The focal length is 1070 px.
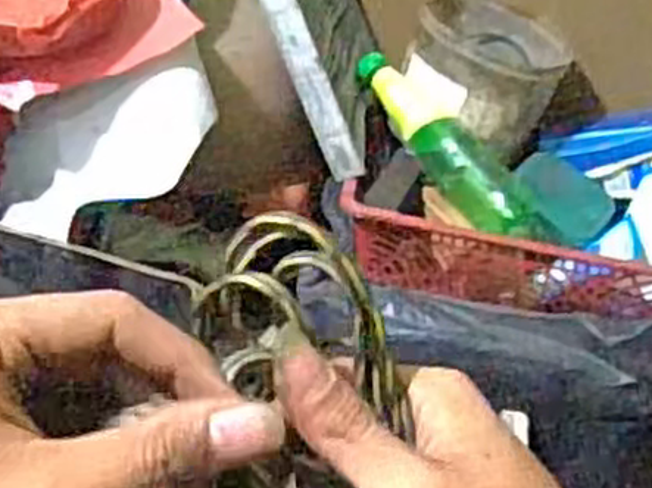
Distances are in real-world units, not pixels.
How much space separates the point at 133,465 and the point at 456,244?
672 mm

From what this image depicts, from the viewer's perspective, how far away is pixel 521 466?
330 millimetres

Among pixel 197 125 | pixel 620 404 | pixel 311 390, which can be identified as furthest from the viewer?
pixel 620 404

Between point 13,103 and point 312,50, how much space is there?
0.250 meters

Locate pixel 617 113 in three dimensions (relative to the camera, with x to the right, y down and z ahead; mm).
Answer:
(286, -128, 1041)

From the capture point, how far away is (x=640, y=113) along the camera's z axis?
1.032m

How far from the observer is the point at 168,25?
815mm

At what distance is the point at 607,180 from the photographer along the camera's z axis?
3.340 ft

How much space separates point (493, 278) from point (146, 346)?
2.193 feet

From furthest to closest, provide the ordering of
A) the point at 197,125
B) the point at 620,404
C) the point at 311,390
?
1. the point at 620,404
2. the point at 197,125
3. the point at 311,390

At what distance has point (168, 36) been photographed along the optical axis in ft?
2.667

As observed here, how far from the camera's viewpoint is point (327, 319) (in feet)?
3.083

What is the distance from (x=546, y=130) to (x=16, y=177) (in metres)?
0.510

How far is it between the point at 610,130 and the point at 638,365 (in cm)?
25.2

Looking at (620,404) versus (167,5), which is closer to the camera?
(167,5)

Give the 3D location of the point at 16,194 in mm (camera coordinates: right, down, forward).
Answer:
(-244, -39, 850)

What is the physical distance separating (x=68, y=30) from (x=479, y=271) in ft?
1.331

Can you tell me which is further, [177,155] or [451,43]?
[451,43]

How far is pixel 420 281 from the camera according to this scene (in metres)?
0.942

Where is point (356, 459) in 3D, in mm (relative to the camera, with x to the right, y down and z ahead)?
(9, 63, 320)

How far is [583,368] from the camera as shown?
0.909 metres

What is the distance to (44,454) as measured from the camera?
27.6cm

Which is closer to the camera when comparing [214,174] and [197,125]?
[197,125]
